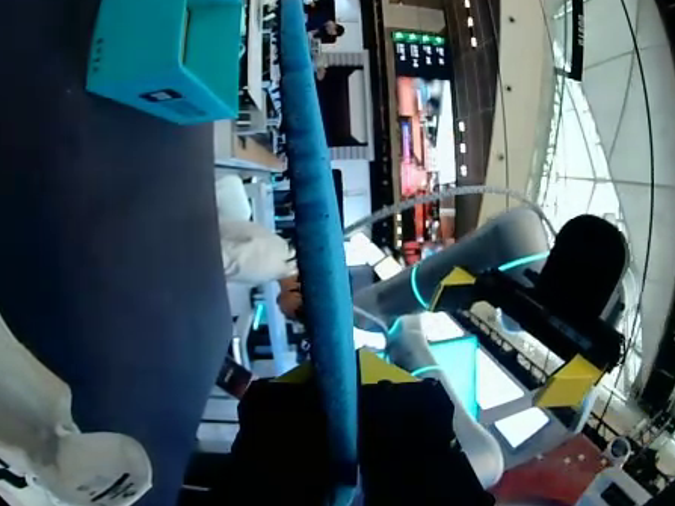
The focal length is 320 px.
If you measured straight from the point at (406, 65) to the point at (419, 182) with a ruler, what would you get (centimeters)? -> About 286.0 cm
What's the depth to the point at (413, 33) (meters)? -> About 6.306 m
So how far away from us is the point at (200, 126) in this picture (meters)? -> About 0.752 m
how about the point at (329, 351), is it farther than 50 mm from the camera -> Yes
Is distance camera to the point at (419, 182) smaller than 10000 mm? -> Yes
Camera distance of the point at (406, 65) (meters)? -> About 6.508 m
